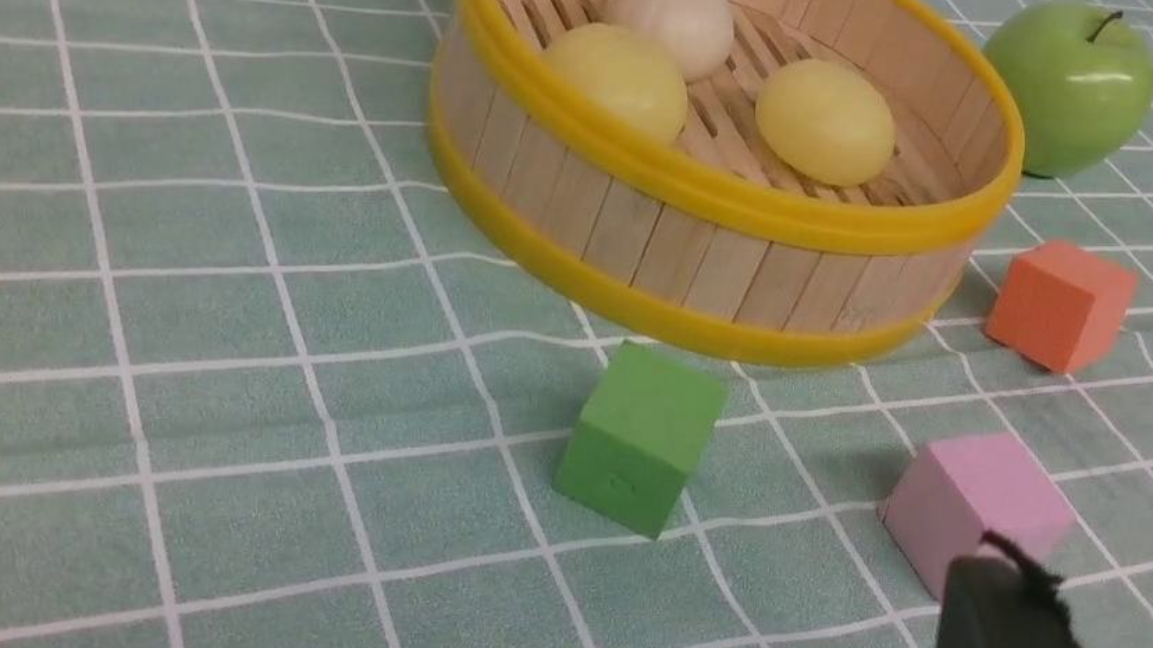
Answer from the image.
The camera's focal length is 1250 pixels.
### From the camera's view, which side of the green apple faces away from the yellow bun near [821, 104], left or right, so a sideways reach there won't hit the yellow bun?
A. left
B. right
B. right

### Copying the photo's arrangement of the green apple and the yellow bun onto a shelf, which side would the yellow bun occupy, left or right?
A. right
B. left
B. left

